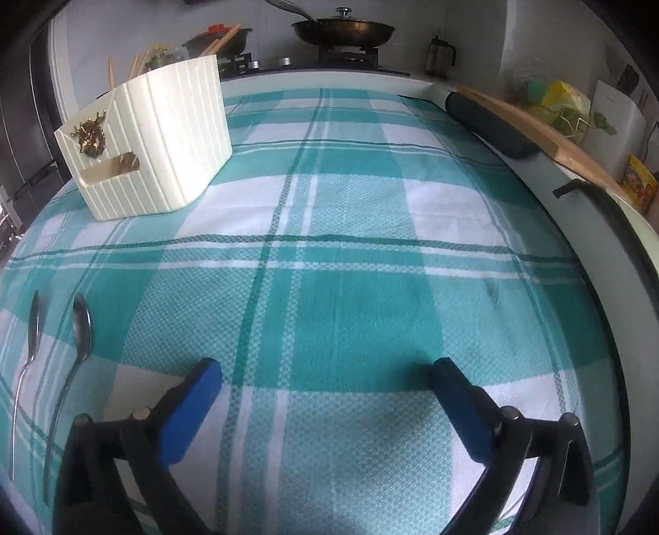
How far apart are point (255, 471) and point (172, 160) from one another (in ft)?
0.697

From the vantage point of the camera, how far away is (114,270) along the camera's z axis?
5.87 inches

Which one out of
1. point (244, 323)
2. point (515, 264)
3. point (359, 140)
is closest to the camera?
point (244, 323)

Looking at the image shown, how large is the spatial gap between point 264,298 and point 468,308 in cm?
11.5

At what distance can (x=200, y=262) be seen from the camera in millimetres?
151

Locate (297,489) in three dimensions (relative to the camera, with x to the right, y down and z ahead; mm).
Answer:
(-12, 84, 78)

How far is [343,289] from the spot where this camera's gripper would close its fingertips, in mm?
36

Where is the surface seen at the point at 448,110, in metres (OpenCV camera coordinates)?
(0.229, -0.326, 0.348)

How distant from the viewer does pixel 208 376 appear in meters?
0.091

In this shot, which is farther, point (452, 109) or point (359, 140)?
point (452, 109)

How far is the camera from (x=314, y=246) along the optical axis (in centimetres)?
15.8

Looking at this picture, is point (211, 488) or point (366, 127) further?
point (366, 127)

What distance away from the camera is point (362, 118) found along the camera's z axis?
1.063 feet

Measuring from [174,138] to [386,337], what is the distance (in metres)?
0.204

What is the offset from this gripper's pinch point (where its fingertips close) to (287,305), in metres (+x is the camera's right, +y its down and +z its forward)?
(-0.021, -0.026, 0.003)

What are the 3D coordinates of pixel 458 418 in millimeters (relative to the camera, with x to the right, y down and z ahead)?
(48, 49, 73)

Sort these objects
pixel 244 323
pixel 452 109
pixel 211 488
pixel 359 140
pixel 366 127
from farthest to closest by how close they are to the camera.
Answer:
pixel 452 109 > pixel 366 127 > pixel 359 140 > pixel 244 323 > pixel 211 488

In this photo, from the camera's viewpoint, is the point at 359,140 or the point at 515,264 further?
the point at 359,140

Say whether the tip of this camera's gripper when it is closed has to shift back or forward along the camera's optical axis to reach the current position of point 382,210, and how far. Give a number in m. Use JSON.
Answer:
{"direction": "forward", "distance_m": 0.050}

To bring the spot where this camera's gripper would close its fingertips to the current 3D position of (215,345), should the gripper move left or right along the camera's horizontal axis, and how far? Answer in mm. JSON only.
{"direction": "left", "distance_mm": 57}

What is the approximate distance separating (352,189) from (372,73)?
0.459 metres

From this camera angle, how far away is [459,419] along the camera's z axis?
0.072 metres

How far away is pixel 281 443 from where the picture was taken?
9.1 cm

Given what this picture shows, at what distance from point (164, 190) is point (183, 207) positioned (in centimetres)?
2.5

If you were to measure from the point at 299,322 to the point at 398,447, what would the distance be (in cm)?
7.7

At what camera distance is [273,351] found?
11.7cm

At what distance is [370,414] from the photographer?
98mm
